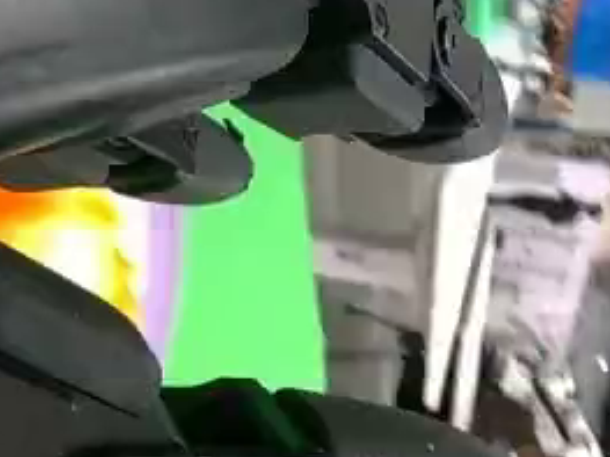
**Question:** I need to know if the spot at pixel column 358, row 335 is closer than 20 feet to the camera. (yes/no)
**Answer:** yes

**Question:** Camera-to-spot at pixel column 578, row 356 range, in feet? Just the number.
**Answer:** 21

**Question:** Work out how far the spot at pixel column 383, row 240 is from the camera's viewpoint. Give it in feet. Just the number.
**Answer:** 5

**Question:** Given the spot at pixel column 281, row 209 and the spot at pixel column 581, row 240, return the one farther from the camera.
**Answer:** spot at pixel column 581, row 240

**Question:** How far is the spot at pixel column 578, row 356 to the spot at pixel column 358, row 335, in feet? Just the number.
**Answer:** 10

